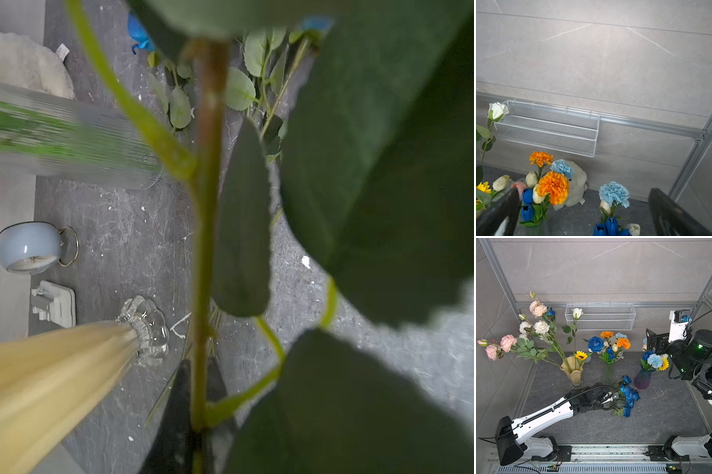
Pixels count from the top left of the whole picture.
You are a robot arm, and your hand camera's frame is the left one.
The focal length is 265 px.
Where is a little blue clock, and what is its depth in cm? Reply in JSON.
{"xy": [29, 246], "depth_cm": 39.6}
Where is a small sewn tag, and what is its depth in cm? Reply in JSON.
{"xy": [63, 50], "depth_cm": 43.8}
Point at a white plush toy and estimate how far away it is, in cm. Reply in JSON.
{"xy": [17, 62], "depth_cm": 36.8}
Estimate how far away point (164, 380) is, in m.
0.364
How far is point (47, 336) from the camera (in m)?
0.269
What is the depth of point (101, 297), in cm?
42.9
